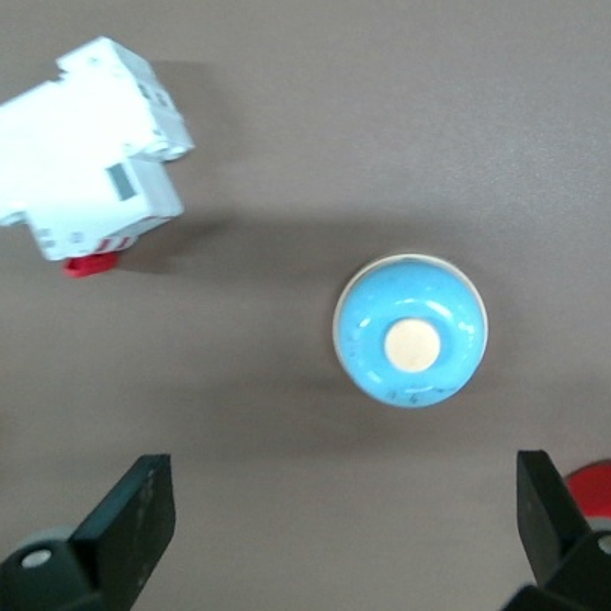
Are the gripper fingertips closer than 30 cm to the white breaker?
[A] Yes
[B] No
[A]

